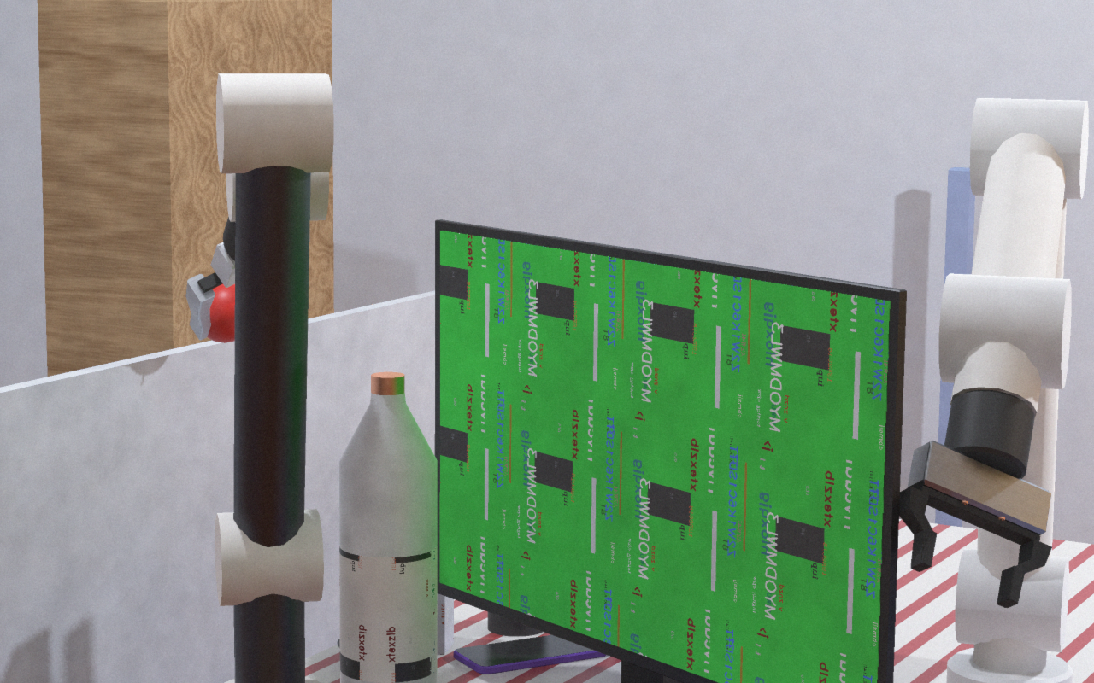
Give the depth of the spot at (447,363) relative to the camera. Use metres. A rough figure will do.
Depth: 2.1 metres.
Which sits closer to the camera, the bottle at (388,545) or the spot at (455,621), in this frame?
The bottle at (388,545) is nearer.
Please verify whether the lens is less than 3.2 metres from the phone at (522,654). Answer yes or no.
Yes.
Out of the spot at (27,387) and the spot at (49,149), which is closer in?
Looks like the spot at (27,387).
